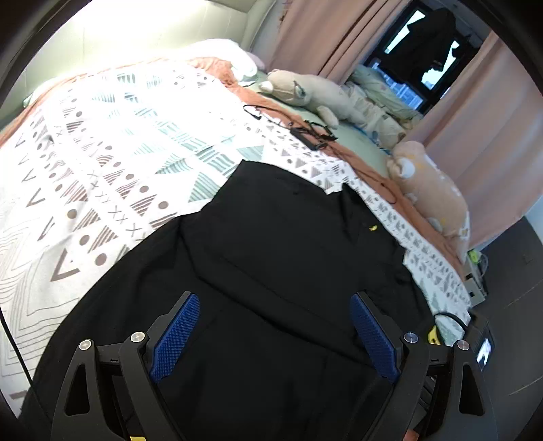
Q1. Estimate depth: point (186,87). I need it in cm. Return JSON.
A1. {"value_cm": 47.8}

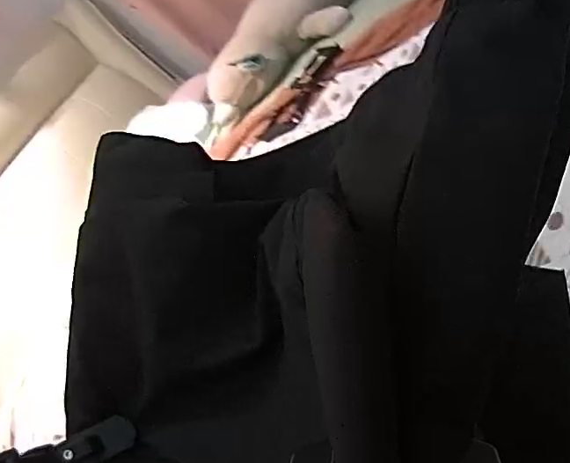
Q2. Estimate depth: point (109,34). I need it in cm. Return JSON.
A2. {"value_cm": 179.8}

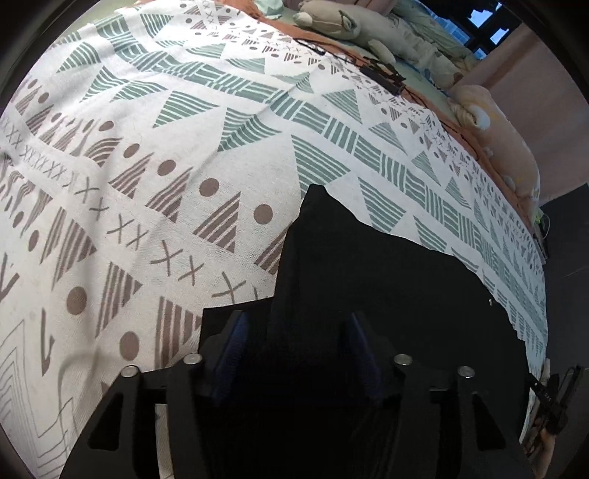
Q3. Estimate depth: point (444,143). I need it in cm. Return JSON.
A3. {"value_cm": 37.6}

